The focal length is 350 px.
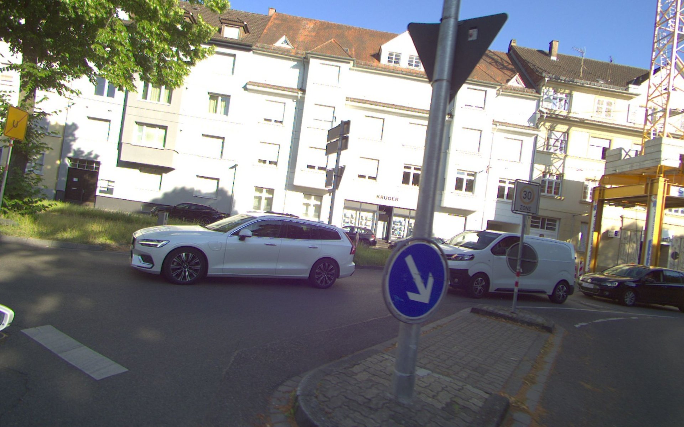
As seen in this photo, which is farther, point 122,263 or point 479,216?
point 479,216

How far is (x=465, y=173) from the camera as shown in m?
27.4

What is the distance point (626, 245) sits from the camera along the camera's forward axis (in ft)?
94.6

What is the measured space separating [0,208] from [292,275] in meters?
8.48

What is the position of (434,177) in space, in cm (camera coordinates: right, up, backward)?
(724, 352, -2801)

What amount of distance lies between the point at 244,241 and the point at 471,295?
5.98 metres

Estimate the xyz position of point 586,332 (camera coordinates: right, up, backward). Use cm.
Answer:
(479, -208, -693)

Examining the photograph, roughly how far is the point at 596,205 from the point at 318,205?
2052cm

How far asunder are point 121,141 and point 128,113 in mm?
2050

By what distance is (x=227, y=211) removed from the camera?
26.9 metres

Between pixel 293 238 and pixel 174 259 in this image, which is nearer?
pixel 174 259

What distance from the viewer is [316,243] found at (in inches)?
302

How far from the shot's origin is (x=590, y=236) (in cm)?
2582

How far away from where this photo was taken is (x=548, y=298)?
1134 cm

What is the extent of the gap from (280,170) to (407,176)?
1252 centimetres

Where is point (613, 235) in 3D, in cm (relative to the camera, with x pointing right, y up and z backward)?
(2175, -94, -2834)

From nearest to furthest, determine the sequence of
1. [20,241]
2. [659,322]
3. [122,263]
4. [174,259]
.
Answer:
[174,259], [122,263], [20,241], [659,322]

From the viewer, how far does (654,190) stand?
2123cm

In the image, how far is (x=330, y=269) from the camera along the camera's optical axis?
7891 millimetres

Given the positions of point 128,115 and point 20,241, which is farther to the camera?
point 128,115

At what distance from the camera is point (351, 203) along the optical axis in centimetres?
2775

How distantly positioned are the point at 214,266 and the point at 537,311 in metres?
7.44

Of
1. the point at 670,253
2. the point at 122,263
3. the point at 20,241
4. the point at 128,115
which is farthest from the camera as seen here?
the point at 670,253
